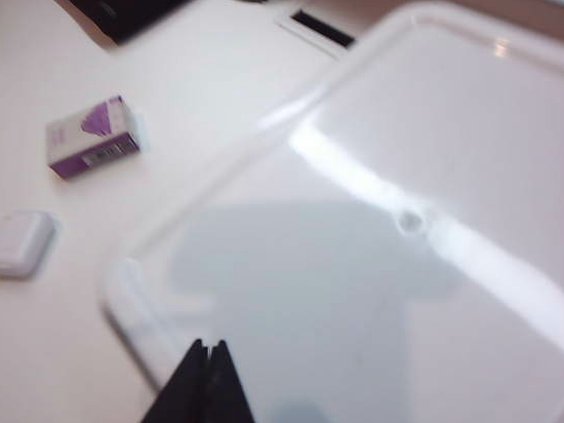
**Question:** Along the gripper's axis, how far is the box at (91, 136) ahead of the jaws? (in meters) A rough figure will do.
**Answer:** 0.30 meters.

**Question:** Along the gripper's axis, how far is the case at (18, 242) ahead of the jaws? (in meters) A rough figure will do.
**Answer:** 0.22 meters.

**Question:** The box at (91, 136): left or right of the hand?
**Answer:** Left.

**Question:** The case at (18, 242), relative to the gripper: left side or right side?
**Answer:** Left.

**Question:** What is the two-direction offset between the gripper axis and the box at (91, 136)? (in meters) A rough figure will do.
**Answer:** Left by 0.14 meters; down by 0.10 meters.

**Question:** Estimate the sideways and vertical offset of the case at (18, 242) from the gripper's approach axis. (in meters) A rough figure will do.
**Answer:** Left by 0.18 meters; down by 0.15 meters.

